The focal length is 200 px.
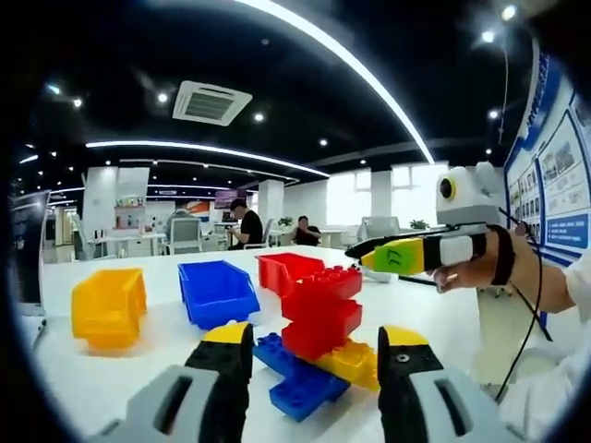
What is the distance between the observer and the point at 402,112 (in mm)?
2057

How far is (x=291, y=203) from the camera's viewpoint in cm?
658.8

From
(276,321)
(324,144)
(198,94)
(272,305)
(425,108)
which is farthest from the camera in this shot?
(324,144)

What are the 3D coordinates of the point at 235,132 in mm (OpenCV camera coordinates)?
(-1370, -1983, 3097)

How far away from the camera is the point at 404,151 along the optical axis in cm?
380.9

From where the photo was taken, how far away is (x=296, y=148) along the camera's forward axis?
4.12 metres

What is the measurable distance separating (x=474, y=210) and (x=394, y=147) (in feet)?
14.36

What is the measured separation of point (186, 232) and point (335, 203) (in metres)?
4.33

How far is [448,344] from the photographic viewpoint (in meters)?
0.20

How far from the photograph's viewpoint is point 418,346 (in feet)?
0.24

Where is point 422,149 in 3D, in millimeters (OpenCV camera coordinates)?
(2270, -1759, 3133)

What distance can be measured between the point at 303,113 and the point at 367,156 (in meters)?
2.06

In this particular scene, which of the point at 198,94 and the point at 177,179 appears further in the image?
the point at 177,179

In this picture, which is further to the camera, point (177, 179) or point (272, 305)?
point (177, 179)

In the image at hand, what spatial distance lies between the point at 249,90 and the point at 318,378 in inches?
113.76

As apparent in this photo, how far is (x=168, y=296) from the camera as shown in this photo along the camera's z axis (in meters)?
0.34

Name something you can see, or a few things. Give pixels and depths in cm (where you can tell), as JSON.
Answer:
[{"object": "white table", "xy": [138, 369]}, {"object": "blue bin", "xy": [213, 292], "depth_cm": 36.7}, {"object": "yellow bin", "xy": [108, 306]}, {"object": "yellow block", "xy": [354, 361], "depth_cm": 12.0}, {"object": "red bin", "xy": [287, 272]}]

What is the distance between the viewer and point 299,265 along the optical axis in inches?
19.96
